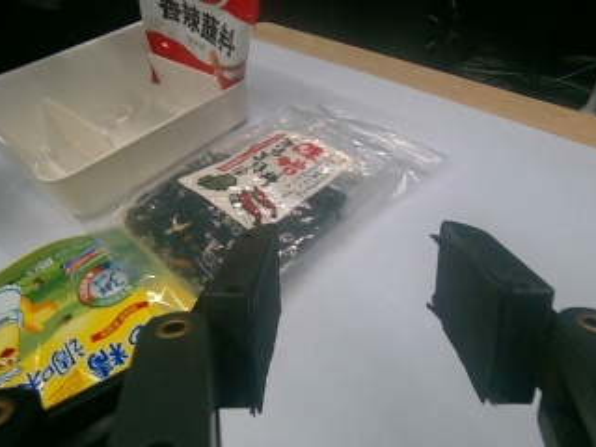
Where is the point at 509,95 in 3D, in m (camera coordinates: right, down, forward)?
(0.258, -0.156, 0.475)

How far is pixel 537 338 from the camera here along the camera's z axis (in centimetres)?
6.6

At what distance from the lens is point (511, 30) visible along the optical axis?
1691 mm

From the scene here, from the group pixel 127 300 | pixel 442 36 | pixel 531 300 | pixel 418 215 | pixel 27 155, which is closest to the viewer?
pixel 531 300

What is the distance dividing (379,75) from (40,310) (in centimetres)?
45.9

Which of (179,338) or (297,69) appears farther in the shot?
(297,69)

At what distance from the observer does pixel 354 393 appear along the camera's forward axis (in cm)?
23.5

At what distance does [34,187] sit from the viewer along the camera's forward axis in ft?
1.364

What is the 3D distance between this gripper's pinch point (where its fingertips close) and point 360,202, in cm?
22.0

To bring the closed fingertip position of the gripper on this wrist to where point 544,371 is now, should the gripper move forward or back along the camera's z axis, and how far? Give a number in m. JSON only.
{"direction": "back", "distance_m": 0.047}

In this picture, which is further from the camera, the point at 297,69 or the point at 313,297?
the point at 297,69

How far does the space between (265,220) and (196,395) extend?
0.258 meters

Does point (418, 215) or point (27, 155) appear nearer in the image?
point (418, 215)

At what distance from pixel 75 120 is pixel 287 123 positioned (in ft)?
0.651

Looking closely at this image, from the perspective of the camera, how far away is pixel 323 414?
23.0cm

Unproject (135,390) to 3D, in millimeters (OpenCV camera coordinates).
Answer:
(-22, 22, 56)

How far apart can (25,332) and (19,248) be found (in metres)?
0.115

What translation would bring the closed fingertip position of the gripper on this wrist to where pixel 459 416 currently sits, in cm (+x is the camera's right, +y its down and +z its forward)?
(7.3, 10.1, 10.8)

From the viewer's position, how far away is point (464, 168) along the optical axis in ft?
1.192

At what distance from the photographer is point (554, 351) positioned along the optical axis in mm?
61

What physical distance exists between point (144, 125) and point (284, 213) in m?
0.250

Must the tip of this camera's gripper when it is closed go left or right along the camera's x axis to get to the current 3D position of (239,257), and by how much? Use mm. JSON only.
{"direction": "left", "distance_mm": 29}

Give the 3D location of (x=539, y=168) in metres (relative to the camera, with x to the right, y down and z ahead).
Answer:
(0.219, -0.050, 0.352)

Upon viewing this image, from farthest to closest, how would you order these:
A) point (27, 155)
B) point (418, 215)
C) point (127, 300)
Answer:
1. point (27, 155)
2. point (418, 215)
3. point (127, 300)

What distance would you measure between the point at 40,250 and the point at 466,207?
341 millimetres

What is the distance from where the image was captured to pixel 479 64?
1.847 meters

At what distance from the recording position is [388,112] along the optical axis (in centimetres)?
44.4
